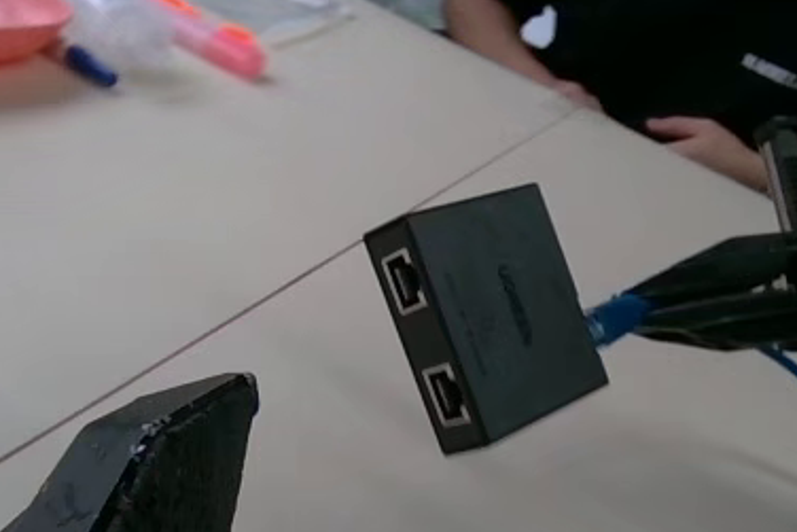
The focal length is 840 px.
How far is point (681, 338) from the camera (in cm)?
26.5
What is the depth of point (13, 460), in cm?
25.3
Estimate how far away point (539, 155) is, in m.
0.63
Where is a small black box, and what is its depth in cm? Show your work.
Location: (475, 278)
Endpoints: (448, 206), (529, 423)
Apparent size = √((529 - 448)² + (423 - 206)²) = 232 px
Real size ≈ 5.5 cm
Distance from the camera = focal length · real size / apparent size = 840 · 5.5 / 232 = 19.9 cm
